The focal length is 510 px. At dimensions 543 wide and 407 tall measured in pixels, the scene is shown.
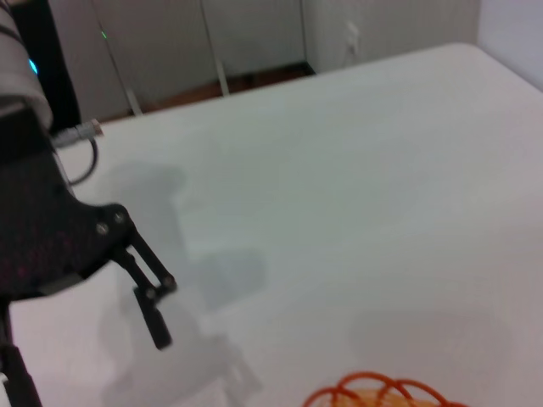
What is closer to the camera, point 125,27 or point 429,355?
point 429,355

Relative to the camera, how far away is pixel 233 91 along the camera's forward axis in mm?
2002

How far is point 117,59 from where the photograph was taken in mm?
1727

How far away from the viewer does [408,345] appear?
36.9cm

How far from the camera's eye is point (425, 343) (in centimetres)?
36.9

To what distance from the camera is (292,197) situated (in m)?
0.503

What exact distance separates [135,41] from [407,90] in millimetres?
1313

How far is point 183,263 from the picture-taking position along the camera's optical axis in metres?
0.450

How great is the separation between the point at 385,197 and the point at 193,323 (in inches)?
8.48

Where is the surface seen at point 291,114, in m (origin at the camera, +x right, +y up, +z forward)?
(0.017, 0.108, 0.618)

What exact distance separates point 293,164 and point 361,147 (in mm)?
77

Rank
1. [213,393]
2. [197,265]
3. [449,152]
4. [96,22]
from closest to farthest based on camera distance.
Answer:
[213,393] → [197,265] → [449,152] → [96,22]

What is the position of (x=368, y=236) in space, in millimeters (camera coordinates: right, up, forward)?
(81, -29, 454)

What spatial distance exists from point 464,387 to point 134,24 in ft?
5.335

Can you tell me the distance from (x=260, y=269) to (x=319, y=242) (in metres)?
0.058

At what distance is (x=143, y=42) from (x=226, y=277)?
148.8cm

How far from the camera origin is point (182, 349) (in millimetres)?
384

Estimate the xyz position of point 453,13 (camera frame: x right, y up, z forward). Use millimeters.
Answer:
(326, 353, 959)

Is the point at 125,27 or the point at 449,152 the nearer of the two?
the point at 449,152

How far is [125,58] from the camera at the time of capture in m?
1.735

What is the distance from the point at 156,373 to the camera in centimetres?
37.1

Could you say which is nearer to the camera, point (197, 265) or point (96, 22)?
point (197, 265)

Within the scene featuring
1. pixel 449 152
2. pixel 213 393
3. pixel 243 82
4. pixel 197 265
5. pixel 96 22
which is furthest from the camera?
pixel 243 82
